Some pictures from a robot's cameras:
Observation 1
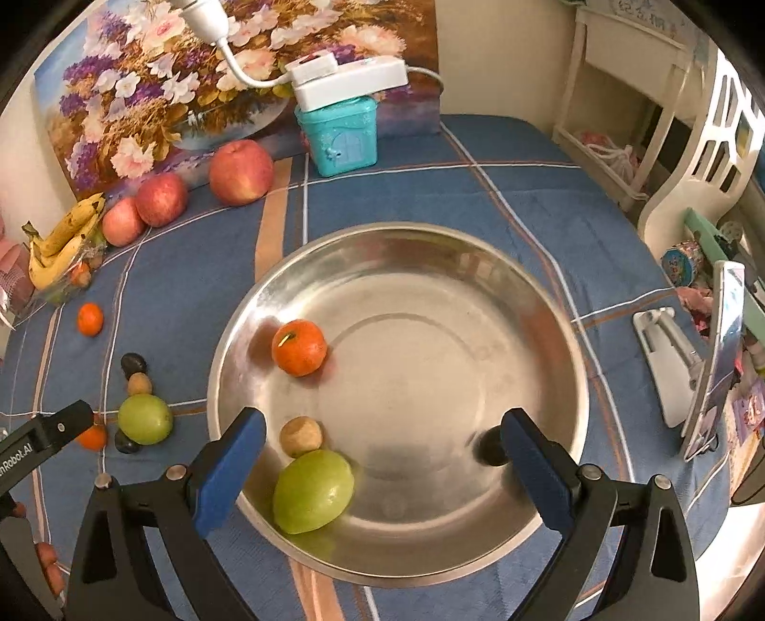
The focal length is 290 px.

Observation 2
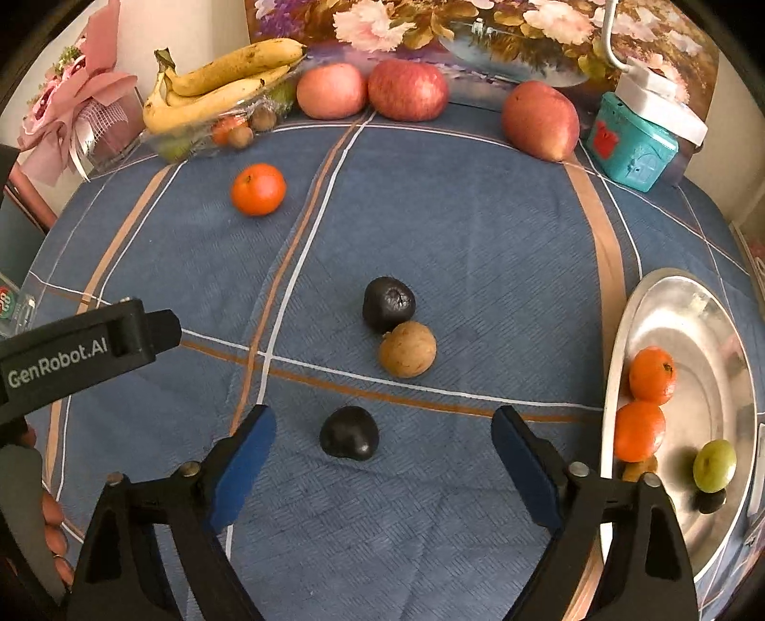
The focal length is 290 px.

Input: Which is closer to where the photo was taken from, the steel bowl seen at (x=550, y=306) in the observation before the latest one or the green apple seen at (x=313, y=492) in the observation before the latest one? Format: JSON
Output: {"result": "green apple"}
